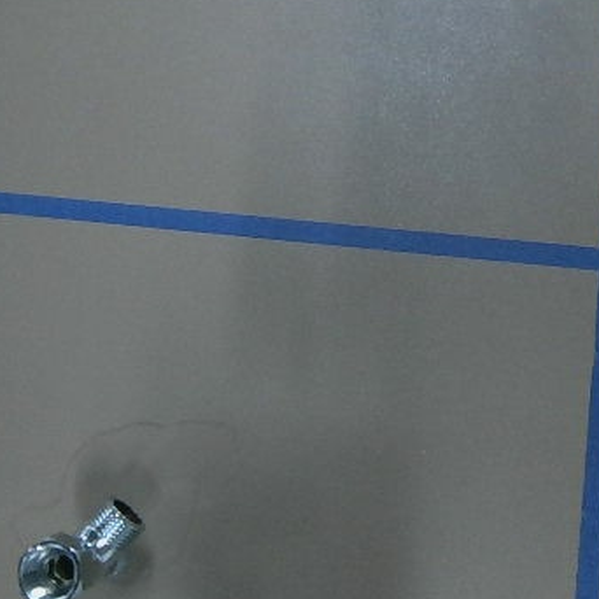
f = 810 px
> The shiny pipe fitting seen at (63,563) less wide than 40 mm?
Yes.
